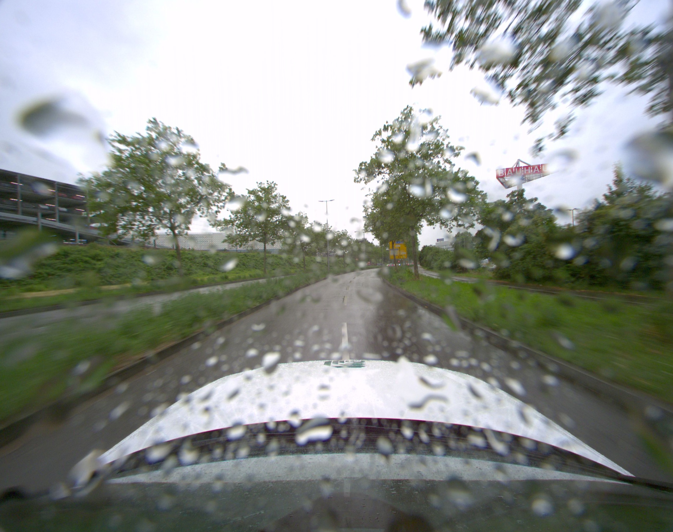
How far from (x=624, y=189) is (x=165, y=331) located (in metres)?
22.0

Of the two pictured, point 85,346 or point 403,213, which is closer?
point 85,346

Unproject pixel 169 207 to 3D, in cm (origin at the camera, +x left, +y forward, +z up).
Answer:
(1325, 1941, 431)

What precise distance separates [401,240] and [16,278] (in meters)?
45.7

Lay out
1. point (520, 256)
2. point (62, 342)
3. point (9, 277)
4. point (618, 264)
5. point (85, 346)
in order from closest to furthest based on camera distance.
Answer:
point (85, 346)
point (62, 342)
point (618, 264)
point (520, 256)
point (9, 277)

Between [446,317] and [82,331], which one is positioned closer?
[82,331]

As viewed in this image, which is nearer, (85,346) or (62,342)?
(85,346)

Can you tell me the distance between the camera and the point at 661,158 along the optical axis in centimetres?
372

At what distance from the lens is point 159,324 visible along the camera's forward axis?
5.01 meters

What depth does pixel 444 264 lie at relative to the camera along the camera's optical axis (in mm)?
35283

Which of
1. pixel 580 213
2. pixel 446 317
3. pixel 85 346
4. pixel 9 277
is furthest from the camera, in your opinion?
pixel 9 277

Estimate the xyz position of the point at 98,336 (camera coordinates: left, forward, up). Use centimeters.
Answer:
(354, 368, -104)

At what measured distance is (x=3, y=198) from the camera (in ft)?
179

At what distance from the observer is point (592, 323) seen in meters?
4.82

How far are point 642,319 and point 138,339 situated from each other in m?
8.02

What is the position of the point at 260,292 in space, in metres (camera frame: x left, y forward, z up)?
(3.17, 9.83, -1.07)

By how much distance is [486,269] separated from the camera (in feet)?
79.1

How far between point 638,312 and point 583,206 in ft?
37.8

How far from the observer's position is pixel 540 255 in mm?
14953

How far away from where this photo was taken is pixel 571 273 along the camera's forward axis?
1283 centimetres

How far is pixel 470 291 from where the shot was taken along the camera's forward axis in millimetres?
9881

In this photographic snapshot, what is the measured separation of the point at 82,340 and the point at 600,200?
2301 cm

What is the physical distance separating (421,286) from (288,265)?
213 feet
